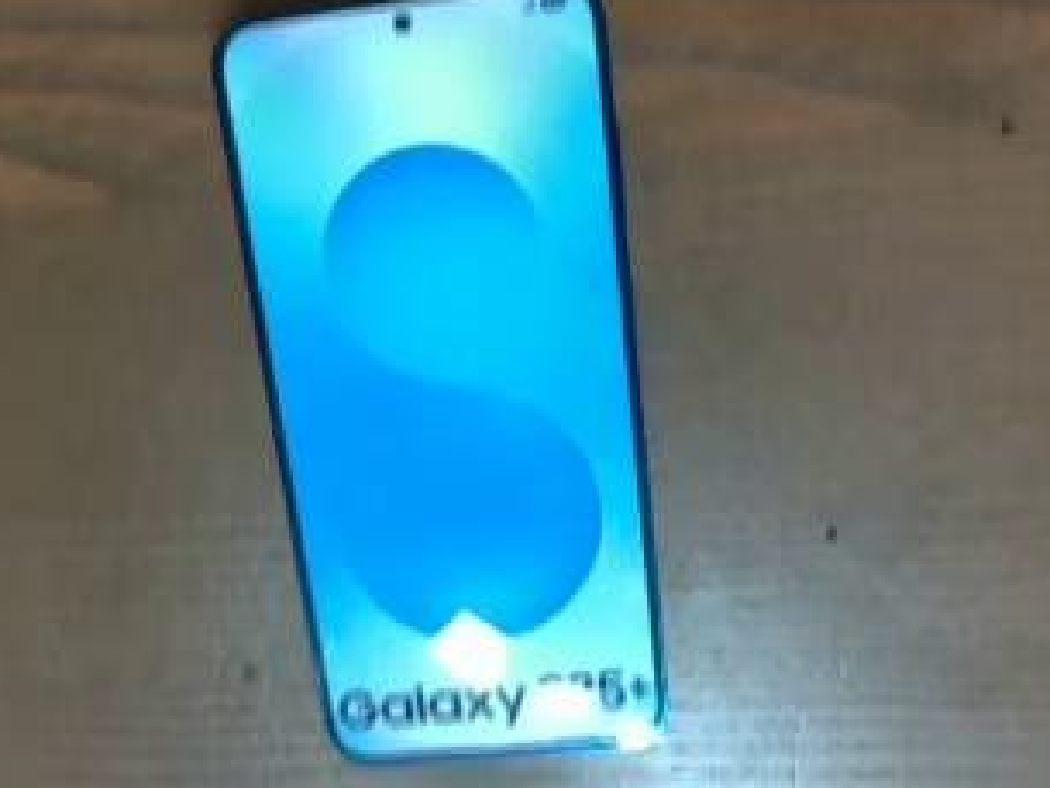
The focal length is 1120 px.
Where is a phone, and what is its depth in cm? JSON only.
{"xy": [414, 108], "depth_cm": 21.0}
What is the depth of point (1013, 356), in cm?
22.6
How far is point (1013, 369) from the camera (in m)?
0.226
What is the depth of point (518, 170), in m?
0.212
